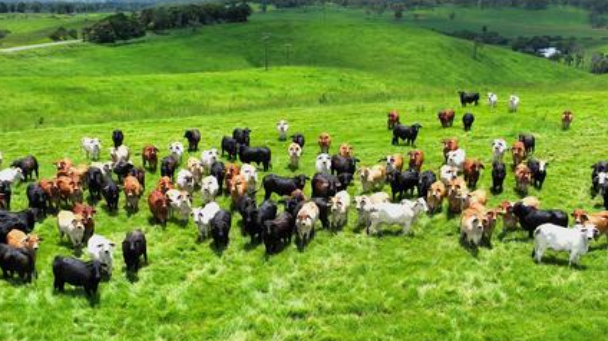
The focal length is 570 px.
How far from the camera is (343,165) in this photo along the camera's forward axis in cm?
2663

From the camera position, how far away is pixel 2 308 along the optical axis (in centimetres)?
1573

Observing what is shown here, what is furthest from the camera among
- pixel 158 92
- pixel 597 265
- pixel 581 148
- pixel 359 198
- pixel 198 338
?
pixel 158 92

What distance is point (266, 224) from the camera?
63.4 feet

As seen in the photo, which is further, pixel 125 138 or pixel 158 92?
pixel 158 92

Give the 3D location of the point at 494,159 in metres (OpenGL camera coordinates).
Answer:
(9.52, 0.57, -29.23)

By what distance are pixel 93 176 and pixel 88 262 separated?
304 inches

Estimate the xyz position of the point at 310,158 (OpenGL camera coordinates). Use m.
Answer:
(0.33, 0.68, -31.26)

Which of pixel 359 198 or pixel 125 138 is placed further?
pixel 125 138

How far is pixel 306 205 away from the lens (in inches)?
806

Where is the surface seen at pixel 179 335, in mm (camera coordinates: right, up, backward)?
(-3255, -4318, -15088)

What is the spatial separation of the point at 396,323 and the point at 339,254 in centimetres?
427

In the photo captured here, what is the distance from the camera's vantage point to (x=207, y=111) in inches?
2147

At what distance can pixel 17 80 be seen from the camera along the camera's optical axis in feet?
224

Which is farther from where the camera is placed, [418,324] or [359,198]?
[359,198]

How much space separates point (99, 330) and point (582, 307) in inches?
503

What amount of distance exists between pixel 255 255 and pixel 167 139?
19127mm

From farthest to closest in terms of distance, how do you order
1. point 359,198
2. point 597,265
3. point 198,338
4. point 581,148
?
1. point 581,148
2. point 359,198
3. point 597,265
4. point 198,338

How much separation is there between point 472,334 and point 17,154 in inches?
1127

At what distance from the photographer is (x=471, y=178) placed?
25.6 metres

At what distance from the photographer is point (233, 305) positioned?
53.6 ft

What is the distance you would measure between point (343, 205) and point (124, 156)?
1284cm

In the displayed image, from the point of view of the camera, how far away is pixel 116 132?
34589 millimetres
